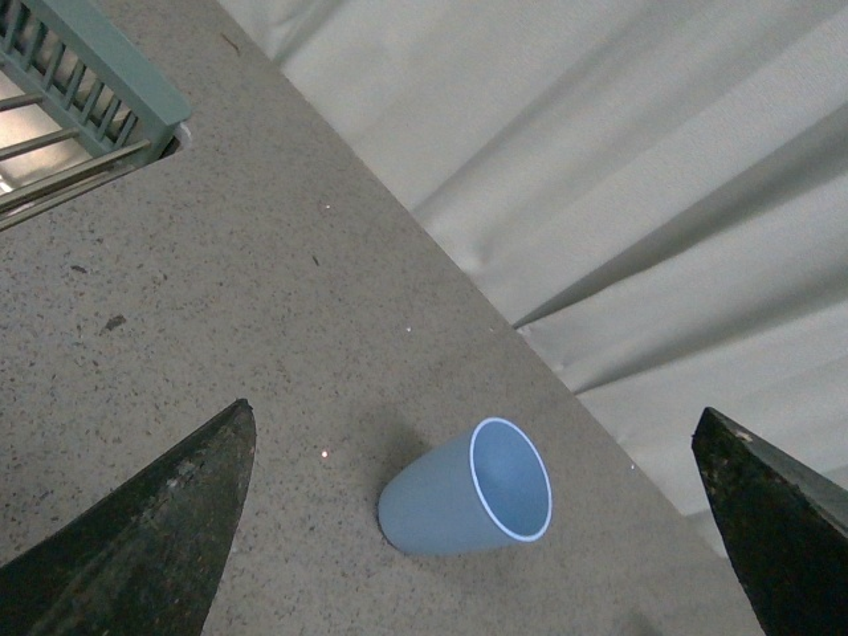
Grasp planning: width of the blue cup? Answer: approximately 68 millimetres
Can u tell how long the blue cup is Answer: approximately 119 millimetres
